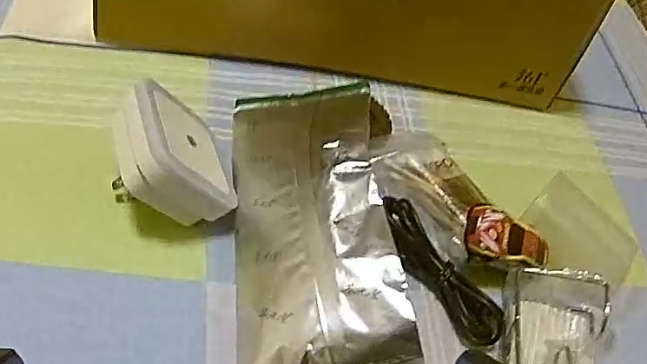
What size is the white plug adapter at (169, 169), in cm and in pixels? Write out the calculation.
Real size ≈ 7.6 cm
Opposite edges: (134, 84), (193, 225)
Apparent size = √((193 − 134)² + (225 − 84)²) = 153 px
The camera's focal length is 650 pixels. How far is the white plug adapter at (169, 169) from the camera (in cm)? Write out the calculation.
Distance = focal length × real size / apparent size = 650 × 7.6 / 153 = 32.3 cm
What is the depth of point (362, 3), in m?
0.39
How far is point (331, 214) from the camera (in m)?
0.30
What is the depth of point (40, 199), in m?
0.34
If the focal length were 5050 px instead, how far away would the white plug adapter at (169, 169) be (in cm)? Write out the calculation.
Distance = focal length × real size / apparent size = 5050 × 7.6 / 153 = 250.8 cm
